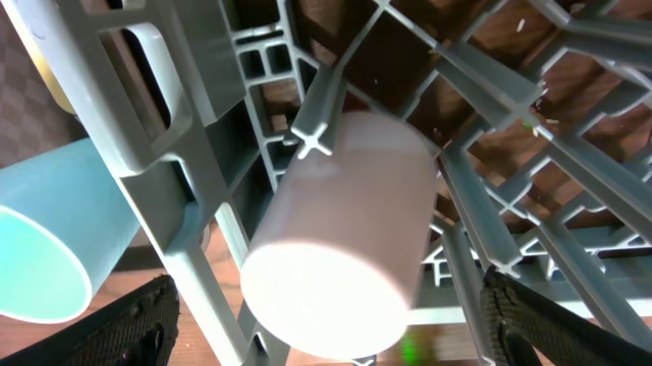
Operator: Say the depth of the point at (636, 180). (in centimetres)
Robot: Approx. 12.0 centimetres.
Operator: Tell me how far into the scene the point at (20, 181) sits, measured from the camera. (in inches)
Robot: Approx. 5.5 inches.
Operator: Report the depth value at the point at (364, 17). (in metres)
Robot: Approx. 0.156 metres.
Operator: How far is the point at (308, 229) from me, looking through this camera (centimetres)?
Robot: Approx. 10.2 centimetres.
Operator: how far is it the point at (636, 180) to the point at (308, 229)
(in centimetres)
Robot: Approx. 12.2 centimetres.
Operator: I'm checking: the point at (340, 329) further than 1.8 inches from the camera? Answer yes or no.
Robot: Yes.
